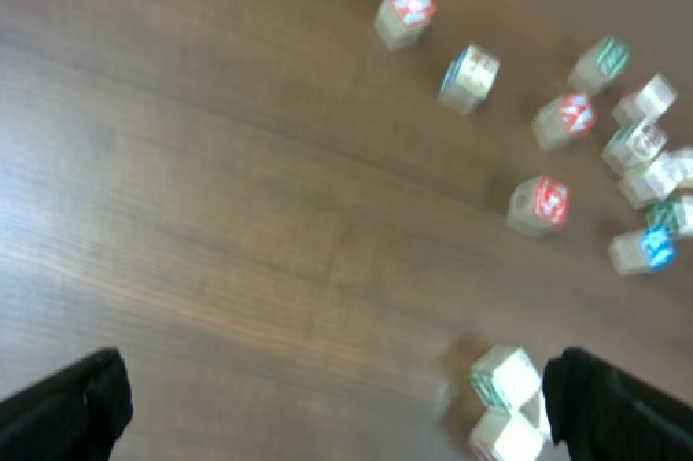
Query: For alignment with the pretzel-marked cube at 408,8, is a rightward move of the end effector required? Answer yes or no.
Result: yes
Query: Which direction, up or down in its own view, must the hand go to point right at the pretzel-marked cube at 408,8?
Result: up
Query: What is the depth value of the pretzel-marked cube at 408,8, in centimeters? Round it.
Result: 36
